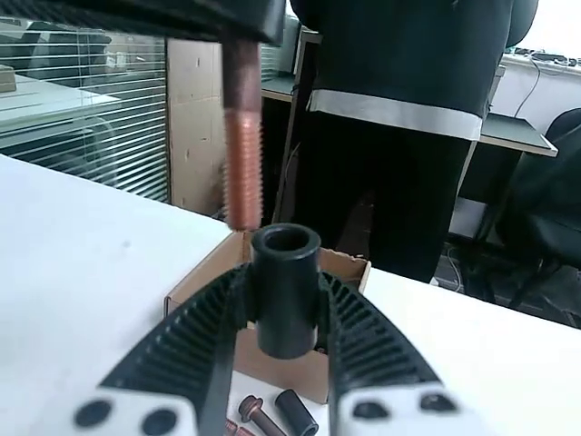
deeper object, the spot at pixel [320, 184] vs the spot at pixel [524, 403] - The spot at pixel [320, 184]
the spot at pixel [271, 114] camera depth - 169.9 cm
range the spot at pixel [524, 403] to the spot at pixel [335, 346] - 34.8 cm
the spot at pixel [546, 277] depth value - 172.9 cm
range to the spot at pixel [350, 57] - 81.4 cm
